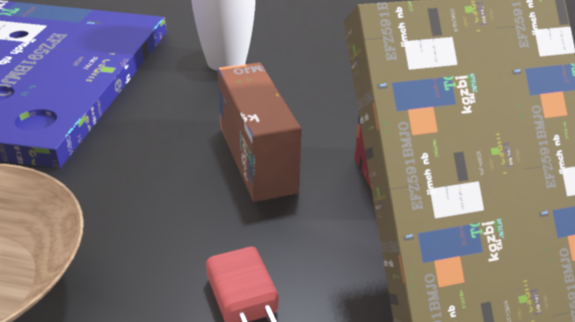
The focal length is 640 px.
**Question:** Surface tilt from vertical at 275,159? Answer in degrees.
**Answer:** 0°

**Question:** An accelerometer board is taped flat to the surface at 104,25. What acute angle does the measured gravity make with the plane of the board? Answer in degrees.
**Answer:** 90°

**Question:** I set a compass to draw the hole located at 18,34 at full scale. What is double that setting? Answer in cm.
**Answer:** 1.5 cm

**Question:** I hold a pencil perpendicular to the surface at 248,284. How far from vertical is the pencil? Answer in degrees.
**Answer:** 0°

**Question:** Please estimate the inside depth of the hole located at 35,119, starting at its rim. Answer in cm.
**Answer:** 0.5 cm

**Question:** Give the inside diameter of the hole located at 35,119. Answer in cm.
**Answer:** 2.6 cm

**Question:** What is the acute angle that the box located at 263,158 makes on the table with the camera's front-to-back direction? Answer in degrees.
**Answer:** 19°

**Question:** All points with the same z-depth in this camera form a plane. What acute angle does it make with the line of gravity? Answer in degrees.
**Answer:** 36°

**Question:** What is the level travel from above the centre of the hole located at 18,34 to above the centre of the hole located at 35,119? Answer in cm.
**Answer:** 13.8 cm

